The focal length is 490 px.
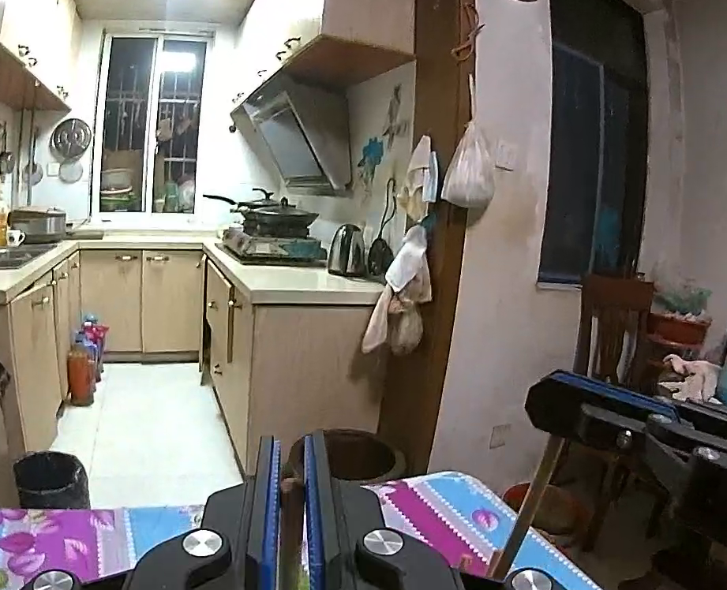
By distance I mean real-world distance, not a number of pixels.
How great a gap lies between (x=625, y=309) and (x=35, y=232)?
298.1cm

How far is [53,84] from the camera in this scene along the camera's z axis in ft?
6.719

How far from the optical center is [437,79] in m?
1.491

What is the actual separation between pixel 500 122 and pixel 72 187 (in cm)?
270.6

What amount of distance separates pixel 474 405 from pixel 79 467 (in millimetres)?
1326

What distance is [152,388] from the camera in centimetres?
251.9

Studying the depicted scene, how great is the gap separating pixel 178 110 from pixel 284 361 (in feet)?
7.813

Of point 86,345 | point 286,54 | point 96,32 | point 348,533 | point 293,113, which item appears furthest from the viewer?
point 96,32

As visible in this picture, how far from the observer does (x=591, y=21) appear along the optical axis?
1708 millimetres

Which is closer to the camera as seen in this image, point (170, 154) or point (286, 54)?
point (286, 54)

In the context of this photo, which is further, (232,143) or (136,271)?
(232,143)

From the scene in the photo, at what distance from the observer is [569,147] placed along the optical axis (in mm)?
1712

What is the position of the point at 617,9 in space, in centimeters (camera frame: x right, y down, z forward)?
(125.5, -133.8, 178.3)

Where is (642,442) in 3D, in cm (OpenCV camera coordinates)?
(8.5, 4.2, 12.4)

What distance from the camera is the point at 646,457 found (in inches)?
4.74

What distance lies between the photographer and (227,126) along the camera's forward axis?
10.329 ft

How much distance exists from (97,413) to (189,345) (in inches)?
35.07

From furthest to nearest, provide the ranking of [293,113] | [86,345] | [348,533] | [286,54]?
[86,345] > [293,113] > [286,54] > [348,533]

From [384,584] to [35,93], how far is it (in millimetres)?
2875

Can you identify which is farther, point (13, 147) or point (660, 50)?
point (13, 147)

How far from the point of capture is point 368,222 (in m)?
2.035

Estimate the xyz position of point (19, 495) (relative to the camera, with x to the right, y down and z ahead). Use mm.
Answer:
(-920, 548, 996)

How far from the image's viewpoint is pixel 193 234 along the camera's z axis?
2.982m
